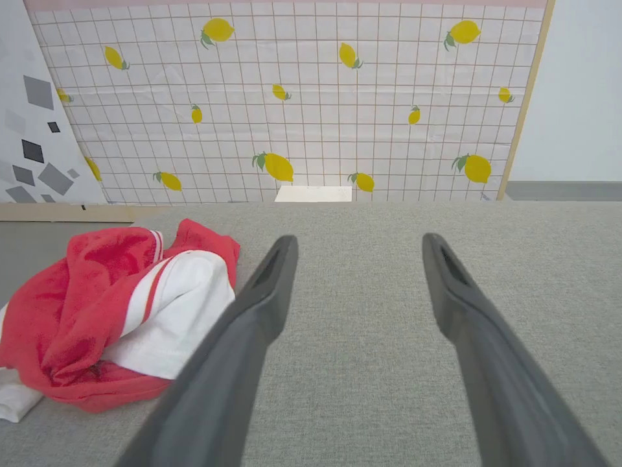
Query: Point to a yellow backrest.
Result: not in view
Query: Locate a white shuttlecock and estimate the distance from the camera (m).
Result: not in frame
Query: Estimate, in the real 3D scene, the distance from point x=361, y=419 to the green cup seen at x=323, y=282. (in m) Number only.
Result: not in frame
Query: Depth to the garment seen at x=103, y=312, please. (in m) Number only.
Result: 0.209
